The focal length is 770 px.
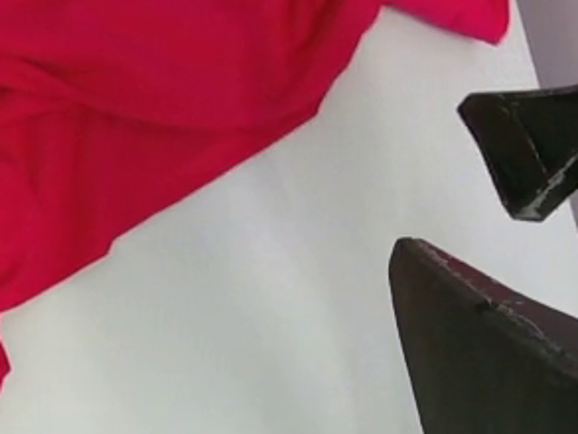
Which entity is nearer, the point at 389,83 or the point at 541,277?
the point at 389,83

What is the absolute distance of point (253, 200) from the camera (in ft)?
1.943

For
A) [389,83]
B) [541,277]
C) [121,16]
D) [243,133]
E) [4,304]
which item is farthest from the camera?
[541,277]

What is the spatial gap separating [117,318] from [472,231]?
0.361 m

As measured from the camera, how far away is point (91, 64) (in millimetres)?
490

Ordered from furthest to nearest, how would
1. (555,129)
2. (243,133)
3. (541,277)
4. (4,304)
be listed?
(541,277), (243,133), (4,304), (555,129)

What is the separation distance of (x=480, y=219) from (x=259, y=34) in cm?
28.7

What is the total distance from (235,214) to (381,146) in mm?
164

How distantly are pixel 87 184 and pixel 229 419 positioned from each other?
198 millimetres

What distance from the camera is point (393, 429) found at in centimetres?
65.3

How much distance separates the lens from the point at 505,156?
38.4cm

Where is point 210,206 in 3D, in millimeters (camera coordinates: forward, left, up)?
(568, 59, 8)

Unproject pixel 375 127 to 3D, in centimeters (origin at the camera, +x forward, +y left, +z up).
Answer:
(67.6, -7.3, 7.8)

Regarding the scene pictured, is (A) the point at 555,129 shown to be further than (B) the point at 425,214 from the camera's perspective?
No

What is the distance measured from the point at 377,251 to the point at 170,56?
0.809 ft

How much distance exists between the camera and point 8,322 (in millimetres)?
469

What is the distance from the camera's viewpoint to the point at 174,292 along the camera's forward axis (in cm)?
54.3

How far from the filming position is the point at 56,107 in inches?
19.29

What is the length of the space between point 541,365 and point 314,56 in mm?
535

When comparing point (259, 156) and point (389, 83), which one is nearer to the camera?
point (259, 156)

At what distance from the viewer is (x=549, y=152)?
14.45 inches

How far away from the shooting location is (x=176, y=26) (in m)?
0.542

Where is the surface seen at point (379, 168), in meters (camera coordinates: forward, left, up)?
(0.674, -0.075, 0.042)
